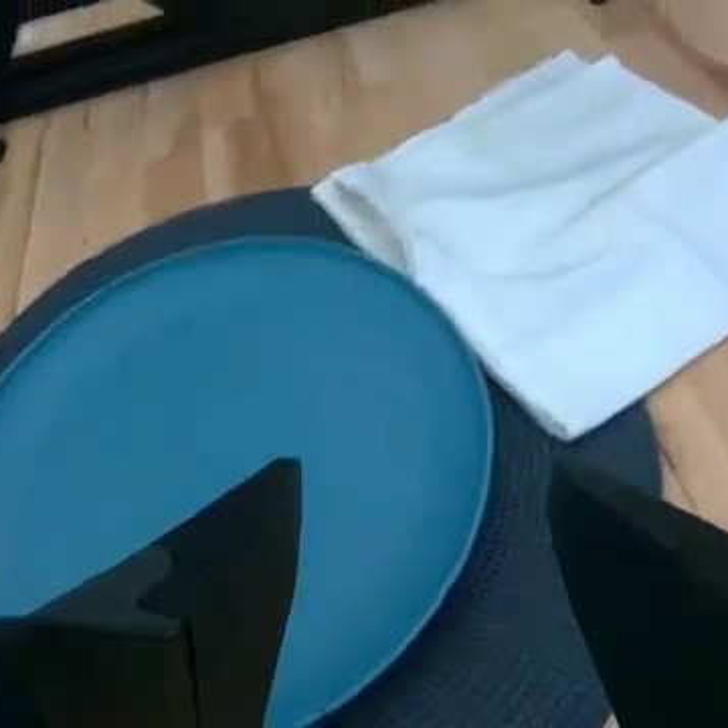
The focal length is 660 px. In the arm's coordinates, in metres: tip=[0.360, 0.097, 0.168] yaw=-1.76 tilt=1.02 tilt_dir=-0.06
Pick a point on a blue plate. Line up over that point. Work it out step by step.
Blue plate: at (261, 350)
Going straight down, the gripper lands at: (482, 692)
Error right in the picture ≈ -0.100 m
Error up in the picture ≈ 0.172 m
Picture right, in the arm's axes = (cos(yaw), sin(yaw)) = (cos(-1.76), sin(-1.76)) = (-0.188, -0.982)
Picture up, in the arm's axes = (-sin(yaw), cos(yaw)) = (0.982, -0.188)
Move = error right × picture right + error up × picture up = -0.100 × (-0.188, -0.982) + 0.172 × (0.982, -0.188) = (0.188, 0.066) m
Target = tip + move = (0.360, 0.097) + (0.188, 0.066) = (0.548, 0.163) m
Length of the move = √(0.188² + 0.066²) = 0.199 m
Already lined up (within 0.02 m)? 0.199 ≥ 0.02, so no
